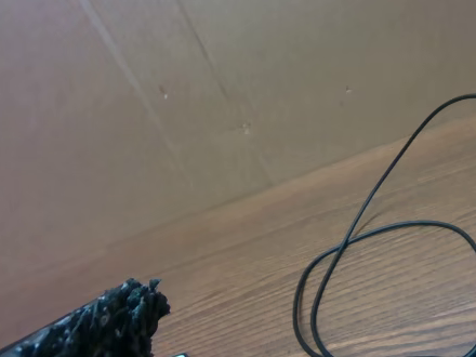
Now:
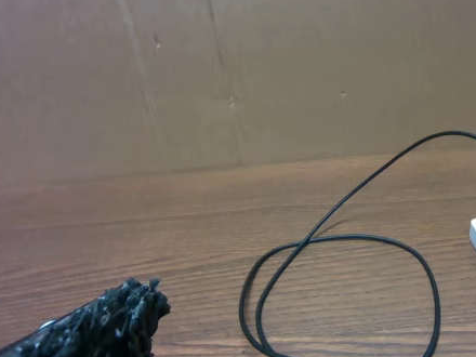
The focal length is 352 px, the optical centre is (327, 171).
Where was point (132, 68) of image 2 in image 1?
[148, 124]
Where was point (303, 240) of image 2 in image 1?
[342, 243]
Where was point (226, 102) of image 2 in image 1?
[240, 130]
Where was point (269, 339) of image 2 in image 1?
[328, 346]
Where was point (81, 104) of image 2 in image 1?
[114, 169]
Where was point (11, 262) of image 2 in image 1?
hidden
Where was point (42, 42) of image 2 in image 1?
[68, 123]
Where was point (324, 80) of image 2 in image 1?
[325, 83]
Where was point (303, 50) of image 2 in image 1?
[297, 60]
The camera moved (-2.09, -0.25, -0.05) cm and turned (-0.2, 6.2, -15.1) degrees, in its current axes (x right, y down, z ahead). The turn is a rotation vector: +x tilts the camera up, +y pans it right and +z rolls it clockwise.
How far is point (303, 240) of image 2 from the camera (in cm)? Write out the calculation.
Same point in image 1: (342, 243)
Lens distortion: small
Without the rotation = (342, 243) rotated by (0.2, -6.2, 15.1) degrees = (285, 238)
Disparity in x = 285 - 303 = -18 px
Pixels from centre = 285 - 327 = -42 px
Depth = (focal length × move right - pixels from centre × move ahead) / disparity = (352 × (-2.09) - (-42) × (-0.05)) / (-18) = (-735.68 - 2.1) / (-18) = -737.78 / (-18) = 41.0 cm
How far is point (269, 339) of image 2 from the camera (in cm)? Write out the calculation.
Same point in image 1: (328, 346)
Lens distortion: small
Without the rotation = (328, 346) rotated by (0.2, -6.2, 15.1) degrees = (244, 336)
Disparity in x = 244 - 269 = -25 px
Pixels from centre = 244 - 327 = -83 px
Depth = (focal length × move right - pixels from centre × move ahead) / disparity = (352 × (-2.09) - (-83) × (-0.05)) / (-25) = (-735.68 - 4.15) / (-25) = -739.83 / (-25) = 29.6 cm
